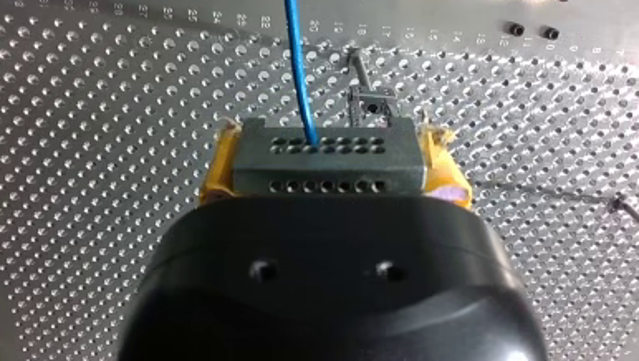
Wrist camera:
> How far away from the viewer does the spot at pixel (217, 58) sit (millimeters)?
Maybe 424 mm.
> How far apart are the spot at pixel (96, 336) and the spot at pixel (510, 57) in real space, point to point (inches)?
Around 21.0 in, point to point.
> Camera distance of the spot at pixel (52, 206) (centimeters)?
Estimated at 49.2 cm.
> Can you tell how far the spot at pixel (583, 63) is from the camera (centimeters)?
The camera is 43.1 cm from the spot at pixel (583, 63).
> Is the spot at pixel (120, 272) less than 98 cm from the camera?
yes
